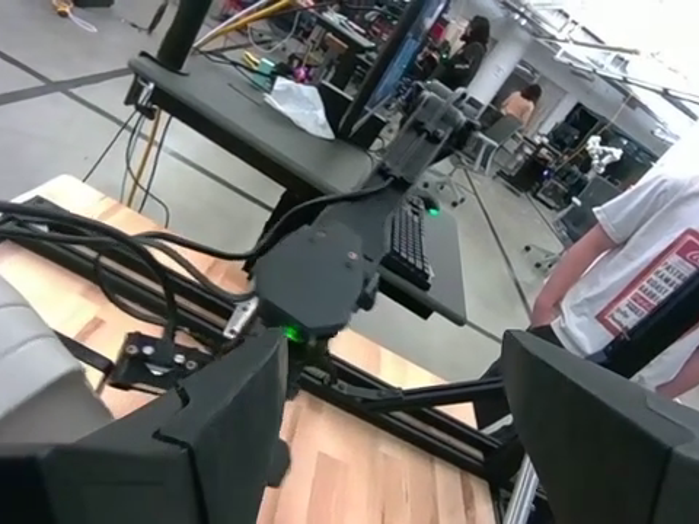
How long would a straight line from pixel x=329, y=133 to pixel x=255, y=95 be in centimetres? approximately 17.5 centimeters
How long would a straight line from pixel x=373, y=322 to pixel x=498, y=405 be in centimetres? approximately 168.0 centimeters
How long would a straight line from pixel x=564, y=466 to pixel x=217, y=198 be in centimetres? approximately 252.2 centimeters
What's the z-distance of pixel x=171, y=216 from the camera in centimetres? approximately 214.2 centimeters
